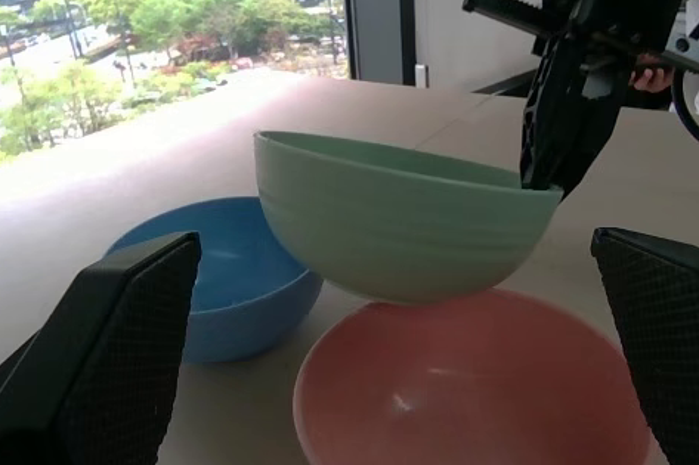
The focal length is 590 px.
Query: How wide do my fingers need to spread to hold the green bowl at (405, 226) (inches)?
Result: approximately 4.4 in
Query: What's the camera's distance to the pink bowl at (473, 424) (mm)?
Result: approximately 260 mm
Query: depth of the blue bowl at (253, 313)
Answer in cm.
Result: approximately 29.0 cm
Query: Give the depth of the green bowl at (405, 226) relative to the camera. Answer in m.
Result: approximately 0.213 m
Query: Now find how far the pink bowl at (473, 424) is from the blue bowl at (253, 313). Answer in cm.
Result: approximately 11.5 cm
